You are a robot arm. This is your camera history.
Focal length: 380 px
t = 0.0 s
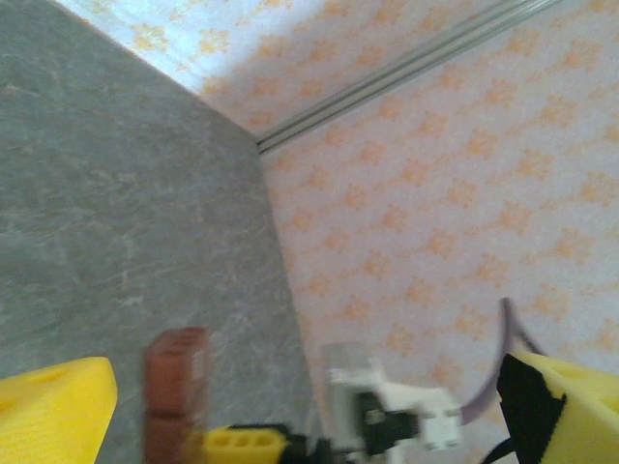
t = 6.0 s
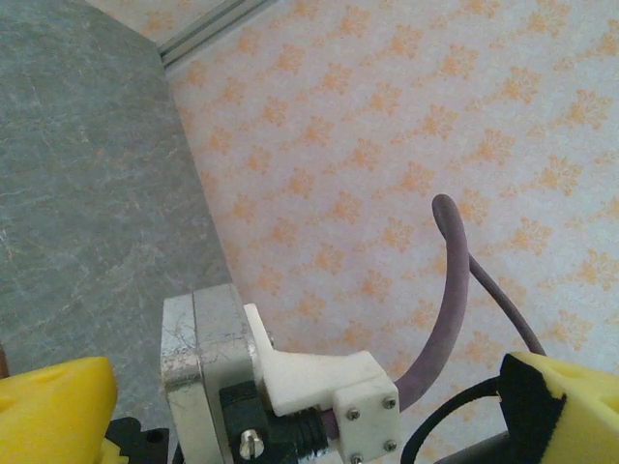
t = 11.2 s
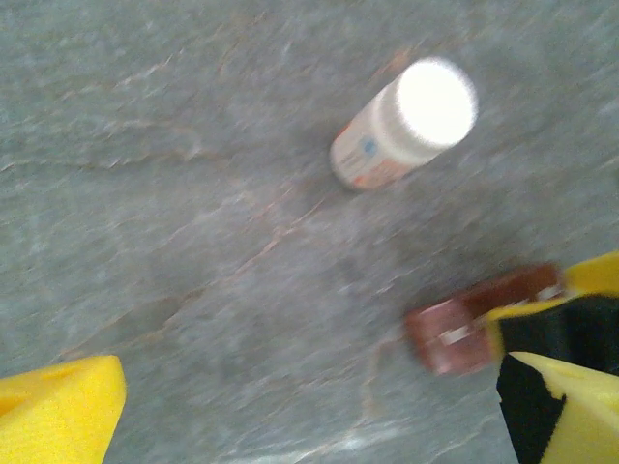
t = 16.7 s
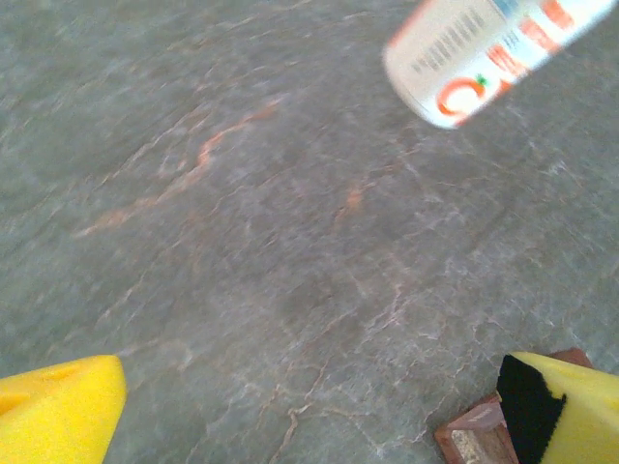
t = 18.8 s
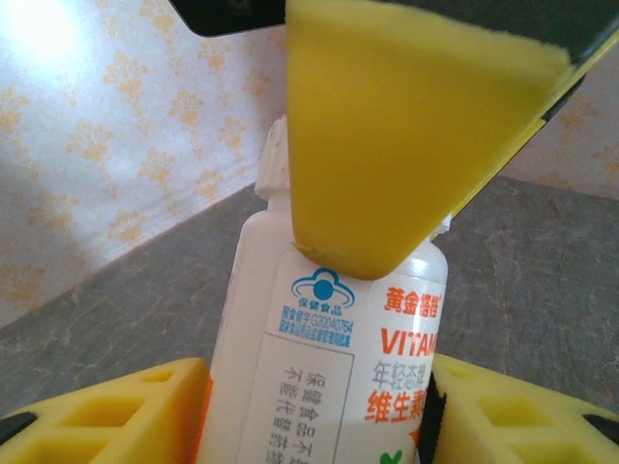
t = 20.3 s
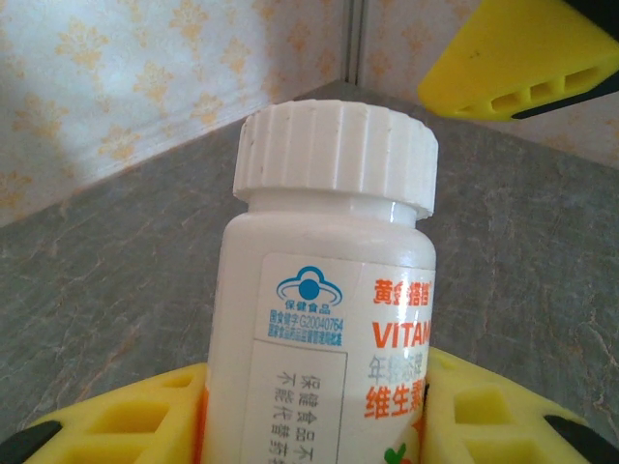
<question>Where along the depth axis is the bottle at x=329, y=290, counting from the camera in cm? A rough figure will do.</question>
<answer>6 centimetres</answer>
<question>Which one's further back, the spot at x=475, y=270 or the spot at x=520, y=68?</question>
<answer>The spot at x=475, y=270</answer>
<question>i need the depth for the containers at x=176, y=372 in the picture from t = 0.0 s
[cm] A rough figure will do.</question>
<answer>16 centimetres</answer>
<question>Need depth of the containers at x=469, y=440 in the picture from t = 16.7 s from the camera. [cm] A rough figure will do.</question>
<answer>22 centimetres</answer>
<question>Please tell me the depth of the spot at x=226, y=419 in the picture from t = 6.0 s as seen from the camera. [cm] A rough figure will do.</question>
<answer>8 centimetres</answer>
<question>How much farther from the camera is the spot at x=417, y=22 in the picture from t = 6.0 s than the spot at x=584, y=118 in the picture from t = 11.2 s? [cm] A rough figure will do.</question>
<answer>28 centimetres</answer>
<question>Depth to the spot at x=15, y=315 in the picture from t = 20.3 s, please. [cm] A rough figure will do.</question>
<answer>34 centimetres</answer>
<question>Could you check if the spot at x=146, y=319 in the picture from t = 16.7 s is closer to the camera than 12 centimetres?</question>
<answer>No</answer>
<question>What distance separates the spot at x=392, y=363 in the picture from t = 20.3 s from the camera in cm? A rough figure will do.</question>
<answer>7 centimetres</answer>
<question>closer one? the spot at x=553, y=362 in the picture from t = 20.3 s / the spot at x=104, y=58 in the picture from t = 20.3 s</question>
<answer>The spot at x=553, y=362 in the picture from t = 20.3 s</answer>
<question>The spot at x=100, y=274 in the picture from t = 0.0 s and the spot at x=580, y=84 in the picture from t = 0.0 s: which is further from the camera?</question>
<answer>The spot at x=580, y=84 in the picture from t = 0.0 s</answer>
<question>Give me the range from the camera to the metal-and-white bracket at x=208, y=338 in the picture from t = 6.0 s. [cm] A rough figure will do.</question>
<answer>10 centimetres</answer>
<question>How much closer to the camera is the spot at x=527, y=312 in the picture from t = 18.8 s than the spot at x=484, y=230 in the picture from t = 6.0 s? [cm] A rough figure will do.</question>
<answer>20 centimetres</answer>
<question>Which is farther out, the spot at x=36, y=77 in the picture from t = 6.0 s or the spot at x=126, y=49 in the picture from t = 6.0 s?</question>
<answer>The spot at x=126, y=49 in the picture from t = 6.0 s</answer>
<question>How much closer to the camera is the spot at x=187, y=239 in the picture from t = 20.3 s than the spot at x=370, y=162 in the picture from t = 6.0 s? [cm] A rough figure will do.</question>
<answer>21 centimetres</answer>
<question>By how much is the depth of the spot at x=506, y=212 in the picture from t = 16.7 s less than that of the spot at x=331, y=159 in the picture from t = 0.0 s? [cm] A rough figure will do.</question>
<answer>48 centimetres</answer>
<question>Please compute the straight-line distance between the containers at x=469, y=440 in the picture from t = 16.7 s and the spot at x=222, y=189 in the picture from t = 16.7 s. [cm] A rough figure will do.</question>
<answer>22 centimetres</answer>
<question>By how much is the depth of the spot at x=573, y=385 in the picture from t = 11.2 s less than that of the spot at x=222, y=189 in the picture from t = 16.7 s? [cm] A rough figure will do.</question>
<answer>19 centimetres</answer>
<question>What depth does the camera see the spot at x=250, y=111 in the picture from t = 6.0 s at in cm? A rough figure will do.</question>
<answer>70 centimetres</answer>
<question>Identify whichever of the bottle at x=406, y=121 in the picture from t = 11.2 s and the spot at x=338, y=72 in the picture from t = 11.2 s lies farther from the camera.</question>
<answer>The spot at x=338, y=72 in the picture from t = 11.2 s</answer>
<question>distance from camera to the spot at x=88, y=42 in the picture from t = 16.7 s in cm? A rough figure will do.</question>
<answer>30 centimetres</answer>
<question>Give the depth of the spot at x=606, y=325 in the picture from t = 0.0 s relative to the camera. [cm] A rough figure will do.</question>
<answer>55 centimetres</answer>
